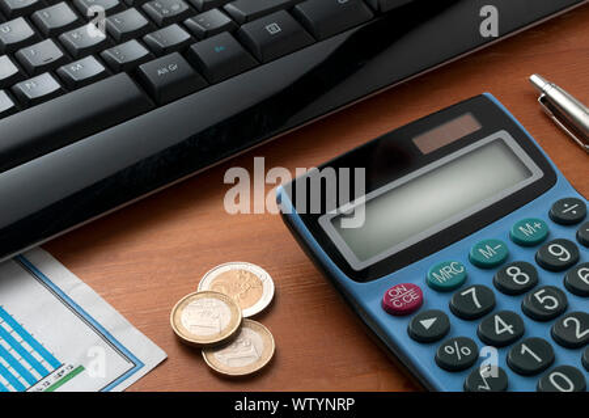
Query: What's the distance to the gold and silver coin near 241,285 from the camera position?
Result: Somewhere near 42.0 cm.
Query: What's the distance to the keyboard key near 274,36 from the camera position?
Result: Somewhere near 46.4 cm.
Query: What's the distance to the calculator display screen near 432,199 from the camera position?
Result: Somewhere near 42.4 cm.
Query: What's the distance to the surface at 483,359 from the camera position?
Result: Somewhere near 38.4 cm.
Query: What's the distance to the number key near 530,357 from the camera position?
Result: Somewhere near 38.1 cm.
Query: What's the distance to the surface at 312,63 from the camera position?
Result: Somewhere near 46.6 cm.
